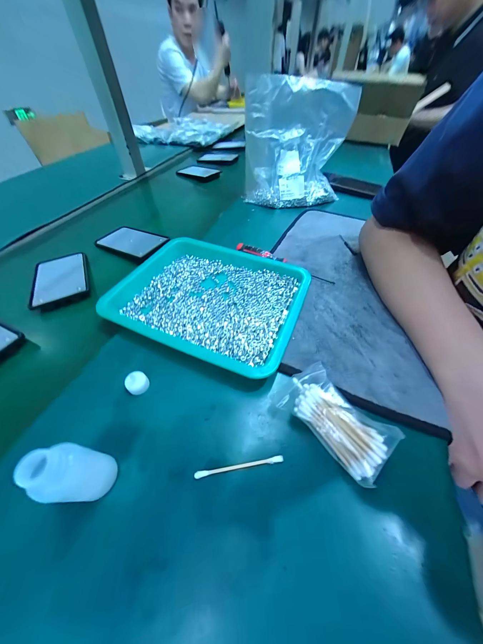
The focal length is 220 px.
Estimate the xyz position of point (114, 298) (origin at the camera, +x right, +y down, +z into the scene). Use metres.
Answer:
(-0.154, -0.028, 0.266)

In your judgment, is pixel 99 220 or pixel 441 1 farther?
pixel 441 1

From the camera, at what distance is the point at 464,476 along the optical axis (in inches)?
8.45

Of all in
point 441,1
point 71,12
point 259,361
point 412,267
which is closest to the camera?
point 259,361

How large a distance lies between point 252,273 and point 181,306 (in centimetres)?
11.1

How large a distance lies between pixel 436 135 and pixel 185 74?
59.24 inches

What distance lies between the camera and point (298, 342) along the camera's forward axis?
0.819 feet

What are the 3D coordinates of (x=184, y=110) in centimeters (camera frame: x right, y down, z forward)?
(-33.4, -123.3, 127.4)

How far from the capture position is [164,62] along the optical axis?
102.9 cm

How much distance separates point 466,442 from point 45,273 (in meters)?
0.55

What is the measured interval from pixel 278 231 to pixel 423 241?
0.33 meters

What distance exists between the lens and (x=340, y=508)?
16.4 centimetres

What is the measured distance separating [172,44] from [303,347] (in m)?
1.58

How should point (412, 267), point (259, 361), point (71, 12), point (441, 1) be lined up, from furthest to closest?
point (441, 1)
point (71, 12)
point (412, 267)
point (259, 361)

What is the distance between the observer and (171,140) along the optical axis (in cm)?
74.9

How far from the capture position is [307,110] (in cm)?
40.4

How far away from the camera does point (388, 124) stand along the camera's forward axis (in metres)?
0.73

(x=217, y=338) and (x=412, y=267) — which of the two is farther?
(x=412, y=267)

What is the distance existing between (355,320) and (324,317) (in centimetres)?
3.8

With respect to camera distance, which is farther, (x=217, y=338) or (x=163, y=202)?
(x=163, y=202)

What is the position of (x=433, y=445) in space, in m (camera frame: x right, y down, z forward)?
(0.166, 0.107, 0.190)

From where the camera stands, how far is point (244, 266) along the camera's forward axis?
316 mm

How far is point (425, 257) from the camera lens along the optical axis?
263mm
